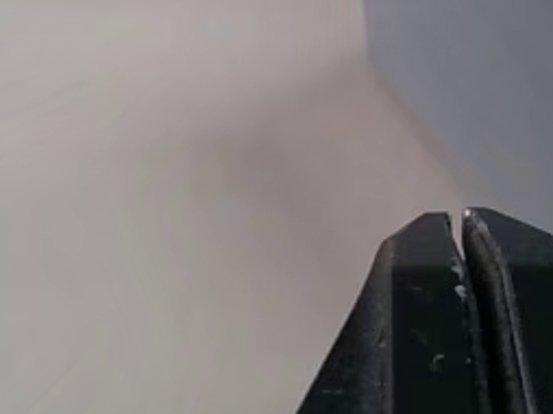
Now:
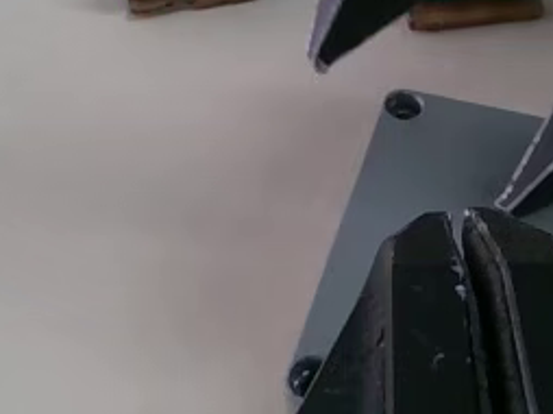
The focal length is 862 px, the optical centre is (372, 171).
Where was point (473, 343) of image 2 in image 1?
on the gripper
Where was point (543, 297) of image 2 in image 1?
on the gripper
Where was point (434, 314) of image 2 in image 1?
on the gripper
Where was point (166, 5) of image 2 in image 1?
out of view
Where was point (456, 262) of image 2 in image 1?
on the gripper
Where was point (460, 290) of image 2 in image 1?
on the gripper
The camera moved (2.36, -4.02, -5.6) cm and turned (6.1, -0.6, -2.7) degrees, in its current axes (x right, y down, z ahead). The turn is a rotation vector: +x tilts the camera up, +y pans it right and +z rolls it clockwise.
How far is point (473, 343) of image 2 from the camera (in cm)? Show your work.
In image 1: it moves with the camera, so can't triangulate
Depth by eye ≈ 6.9 cm
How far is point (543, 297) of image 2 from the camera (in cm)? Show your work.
In image 1: it moves with the camera, so can't triangulate
Depth by eye ≈ 7.2 cm
